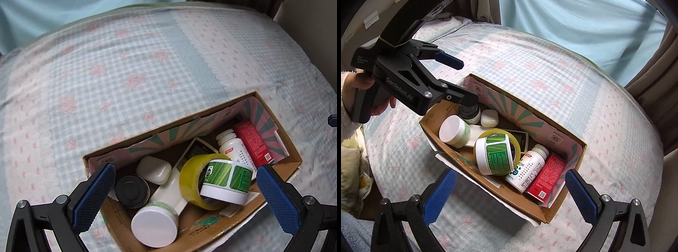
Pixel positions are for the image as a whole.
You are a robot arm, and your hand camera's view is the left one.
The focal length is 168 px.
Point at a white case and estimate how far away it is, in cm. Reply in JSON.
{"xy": [154, 169], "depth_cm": 27.0}
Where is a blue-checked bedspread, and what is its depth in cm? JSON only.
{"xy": [132, 72], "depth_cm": 38.9}
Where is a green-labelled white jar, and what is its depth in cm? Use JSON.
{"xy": [226, 179], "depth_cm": 21.2}
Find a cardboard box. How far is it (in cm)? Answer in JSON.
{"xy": [203, 245], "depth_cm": 16.5}
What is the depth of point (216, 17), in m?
0.596
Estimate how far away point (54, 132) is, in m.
0.280
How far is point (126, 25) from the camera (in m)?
0.477
